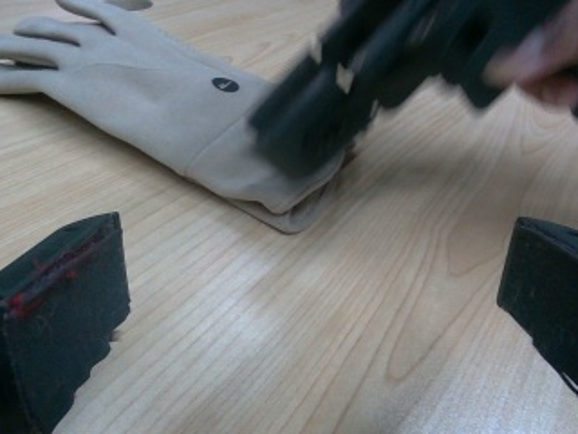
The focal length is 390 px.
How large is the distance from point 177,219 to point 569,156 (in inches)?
9.43

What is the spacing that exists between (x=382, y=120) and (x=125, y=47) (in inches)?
6.40

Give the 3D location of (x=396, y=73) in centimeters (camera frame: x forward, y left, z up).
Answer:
(11.8, -3.2, 4.3)

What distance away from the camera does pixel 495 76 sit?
0.444 feet

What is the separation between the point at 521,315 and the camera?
87mm

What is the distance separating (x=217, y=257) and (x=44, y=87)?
0.488 ft

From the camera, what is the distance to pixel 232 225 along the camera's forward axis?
17.5 centimetres

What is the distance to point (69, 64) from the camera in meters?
0.212

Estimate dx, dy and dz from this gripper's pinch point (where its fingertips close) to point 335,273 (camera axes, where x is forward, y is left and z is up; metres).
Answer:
(0.046, -0.013, -0.016)

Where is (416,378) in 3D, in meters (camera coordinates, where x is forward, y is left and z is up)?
(0.131, -0.042, -0.054)

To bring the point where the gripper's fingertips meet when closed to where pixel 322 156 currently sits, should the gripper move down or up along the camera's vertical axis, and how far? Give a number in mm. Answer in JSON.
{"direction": "up", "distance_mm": 31}

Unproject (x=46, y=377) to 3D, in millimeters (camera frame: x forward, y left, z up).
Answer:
(60, 39, -25)

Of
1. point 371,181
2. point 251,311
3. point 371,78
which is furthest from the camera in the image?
point 371,181

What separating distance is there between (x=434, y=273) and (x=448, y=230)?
31 mm

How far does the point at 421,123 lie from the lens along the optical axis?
0.263 metres

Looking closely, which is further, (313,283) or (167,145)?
(167,145)

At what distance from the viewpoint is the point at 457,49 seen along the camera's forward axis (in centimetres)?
10.6

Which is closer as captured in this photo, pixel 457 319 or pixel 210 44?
pixel 457 319

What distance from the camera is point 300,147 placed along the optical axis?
14.9 centimetres

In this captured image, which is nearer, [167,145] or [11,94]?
[167,145]

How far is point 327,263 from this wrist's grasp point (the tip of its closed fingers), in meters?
0.053

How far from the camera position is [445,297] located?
0.157 meters

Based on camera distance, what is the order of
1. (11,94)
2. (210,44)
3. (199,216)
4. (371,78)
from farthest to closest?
(210,44)
(11,94)
(199,216)
(371,78)

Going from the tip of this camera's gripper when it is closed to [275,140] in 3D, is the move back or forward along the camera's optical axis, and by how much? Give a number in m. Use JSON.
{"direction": "forward", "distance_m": 0.034}

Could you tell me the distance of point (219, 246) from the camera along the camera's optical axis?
0.165 meters

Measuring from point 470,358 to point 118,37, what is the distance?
242 millimetres

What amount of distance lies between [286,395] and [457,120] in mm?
224
